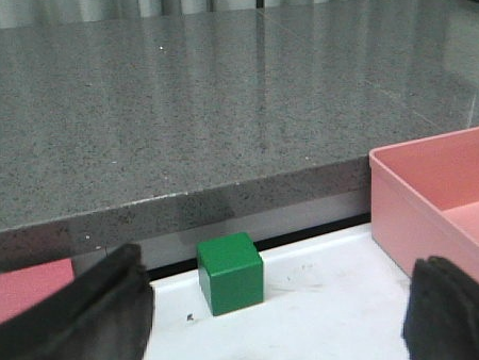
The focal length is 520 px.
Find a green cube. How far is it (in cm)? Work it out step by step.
Position in the image: (230, 262)
Endpoints: (222, 238), (240, 308)
Size in pixels = √((240 − 222)² + (308 − 238)²) = 72 px
Real size ≈ 6.4 cm
Depth = focal length × real size / size in pixels = 520 × 6.4 / 72 = 46.2 cm
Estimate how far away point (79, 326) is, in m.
0.080
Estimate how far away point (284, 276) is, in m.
0.507
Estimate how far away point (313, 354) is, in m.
0.429
